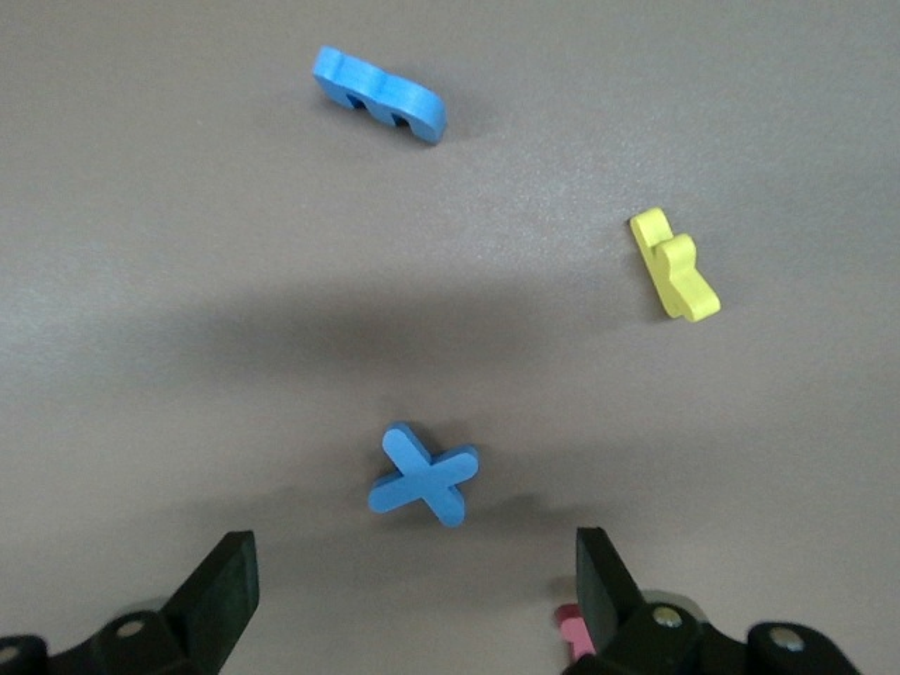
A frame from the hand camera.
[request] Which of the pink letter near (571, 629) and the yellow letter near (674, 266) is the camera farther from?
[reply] The pink letter.
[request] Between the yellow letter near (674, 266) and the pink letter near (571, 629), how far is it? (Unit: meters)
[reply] 0.122 meters.
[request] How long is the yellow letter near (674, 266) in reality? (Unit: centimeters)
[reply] 3.6 centimeters.
